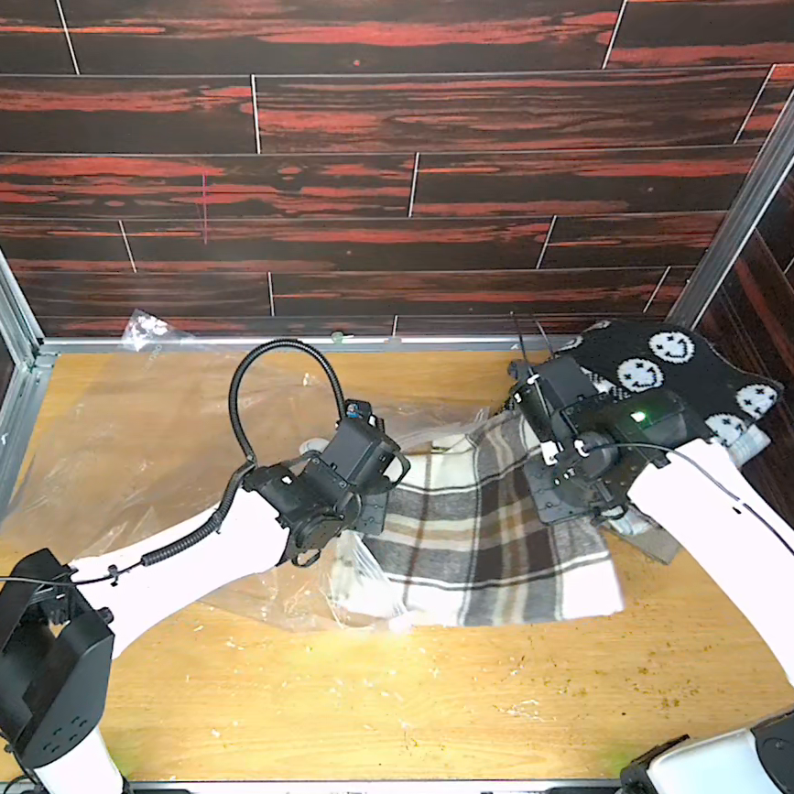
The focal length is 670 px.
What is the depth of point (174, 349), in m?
1.218
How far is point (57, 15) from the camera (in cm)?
81.2
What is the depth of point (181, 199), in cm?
100.8
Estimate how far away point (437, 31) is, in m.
0.820
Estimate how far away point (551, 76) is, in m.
0.871
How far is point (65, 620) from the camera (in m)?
0.494
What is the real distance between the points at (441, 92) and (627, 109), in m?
0.257
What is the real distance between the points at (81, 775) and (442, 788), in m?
0.426
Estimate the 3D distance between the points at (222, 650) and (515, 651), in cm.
38.5
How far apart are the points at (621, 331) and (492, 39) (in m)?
0.497
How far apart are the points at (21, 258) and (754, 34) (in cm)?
109.5
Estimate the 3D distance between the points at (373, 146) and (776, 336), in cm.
64.3
